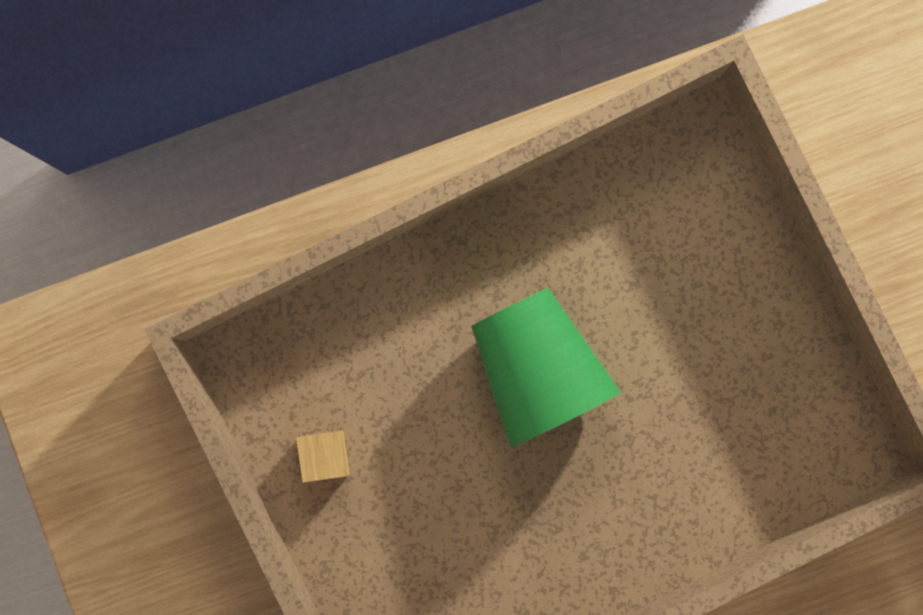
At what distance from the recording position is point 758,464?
143.8 centimetres

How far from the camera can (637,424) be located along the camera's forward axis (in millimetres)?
1439

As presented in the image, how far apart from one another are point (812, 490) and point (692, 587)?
0.335ft

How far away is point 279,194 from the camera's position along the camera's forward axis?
7.390 feet

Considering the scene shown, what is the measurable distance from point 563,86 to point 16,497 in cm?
67.1

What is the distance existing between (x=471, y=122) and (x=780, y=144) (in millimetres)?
904

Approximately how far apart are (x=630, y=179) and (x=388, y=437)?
22.3cm

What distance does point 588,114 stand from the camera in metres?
1.37

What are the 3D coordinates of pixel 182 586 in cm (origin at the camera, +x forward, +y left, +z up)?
(143.8, 17.5, -17.5)

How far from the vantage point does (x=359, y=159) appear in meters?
2.25

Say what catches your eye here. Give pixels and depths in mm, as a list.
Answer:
- cup [539, 367]: 1370 mm

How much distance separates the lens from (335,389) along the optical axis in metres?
1.44

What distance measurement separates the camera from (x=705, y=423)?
1.44 m

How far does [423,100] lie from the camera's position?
225.6 cm

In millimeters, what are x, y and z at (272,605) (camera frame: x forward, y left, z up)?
(1437, 118, -187)
